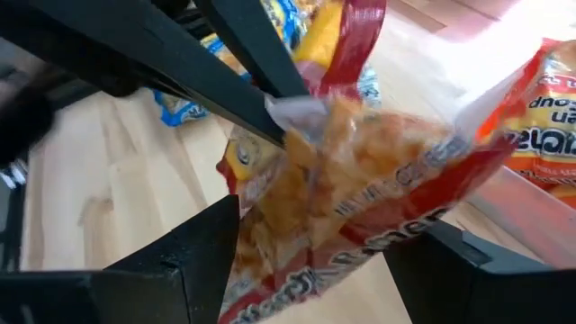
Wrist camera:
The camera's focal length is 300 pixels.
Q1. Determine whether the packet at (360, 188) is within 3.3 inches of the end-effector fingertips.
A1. Yes

